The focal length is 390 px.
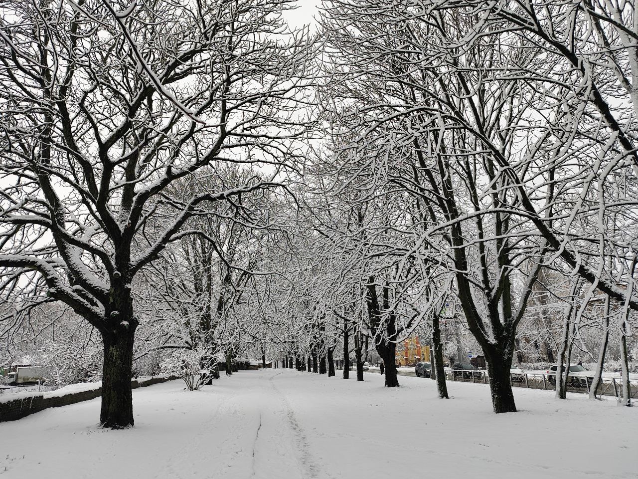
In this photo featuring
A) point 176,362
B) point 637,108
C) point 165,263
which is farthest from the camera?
point 176,362

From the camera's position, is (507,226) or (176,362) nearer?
(507,226)

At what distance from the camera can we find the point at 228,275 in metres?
11.6

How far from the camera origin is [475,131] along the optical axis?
6438mm

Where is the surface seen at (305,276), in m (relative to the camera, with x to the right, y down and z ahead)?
(-0.47, 1.27, 13.35)

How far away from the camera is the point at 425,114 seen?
8516 millimetres

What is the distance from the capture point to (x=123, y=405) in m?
8.49

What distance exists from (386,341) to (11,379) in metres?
38.4

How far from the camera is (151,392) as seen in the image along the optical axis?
55.9ft

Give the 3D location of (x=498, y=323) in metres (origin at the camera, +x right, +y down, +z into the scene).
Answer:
(4.50, 2.09, 9.77)

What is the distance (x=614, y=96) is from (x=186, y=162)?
1066cm

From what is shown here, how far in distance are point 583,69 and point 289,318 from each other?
34.6 ft

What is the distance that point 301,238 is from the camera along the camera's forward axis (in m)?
13.0

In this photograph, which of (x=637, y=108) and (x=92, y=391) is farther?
(x=92, y=391)

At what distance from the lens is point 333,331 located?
82.8 ft

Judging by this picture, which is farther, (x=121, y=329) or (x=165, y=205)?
(x=165, y=205)

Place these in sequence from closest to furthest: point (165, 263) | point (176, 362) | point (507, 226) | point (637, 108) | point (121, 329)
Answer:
point (637, 108)
point (121, 329)
point (507, 226)
point (165, 263)
point (176, 362)

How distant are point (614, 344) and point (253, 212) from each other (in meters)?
32.2

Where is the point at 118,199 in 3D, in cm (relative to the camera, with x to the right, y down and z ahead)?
(-858, -172, 1666)

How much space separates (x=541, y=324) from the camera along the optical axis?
1264 inches

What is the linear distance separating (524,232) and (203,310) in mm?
18427

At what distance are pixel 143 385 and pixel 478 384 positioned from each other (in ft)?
59.3

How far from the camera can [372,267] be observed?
1151cm
